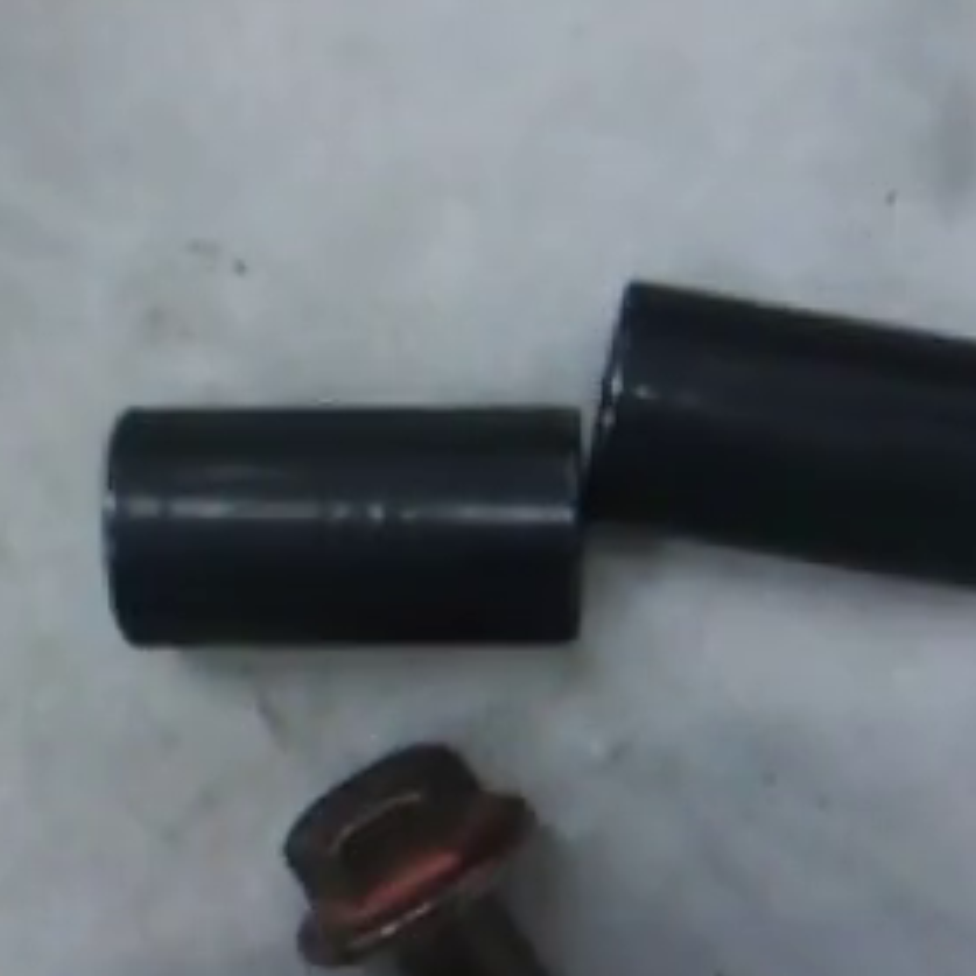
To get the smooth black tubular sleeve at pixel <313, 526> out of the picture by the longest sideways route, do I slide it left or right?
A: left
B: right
B
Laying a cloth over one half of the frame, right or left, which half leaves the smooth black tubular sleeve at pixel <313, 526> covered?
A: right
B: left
B
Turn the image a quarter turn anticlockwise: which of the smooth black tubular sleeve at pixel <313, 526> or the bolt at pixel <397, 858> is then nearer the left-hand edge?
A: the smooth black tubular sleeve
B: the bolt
A
